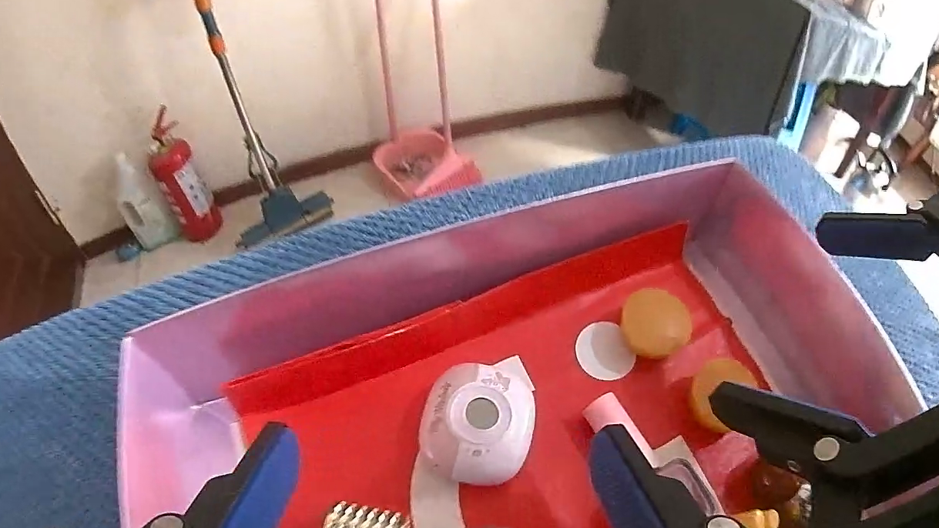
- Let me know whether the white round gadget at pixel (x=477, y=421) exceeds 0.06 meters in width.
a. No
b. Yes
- a
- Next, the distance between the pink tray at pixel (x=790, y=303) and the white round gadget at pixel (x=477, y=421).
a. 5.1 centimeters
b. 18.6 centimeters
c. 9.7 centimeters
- b
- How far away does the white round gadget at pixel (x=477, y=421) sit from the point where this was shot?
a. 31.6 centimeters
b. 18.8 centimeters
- b
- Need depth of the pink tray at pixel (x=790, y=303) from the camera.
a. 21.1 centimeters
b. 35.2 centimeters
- a
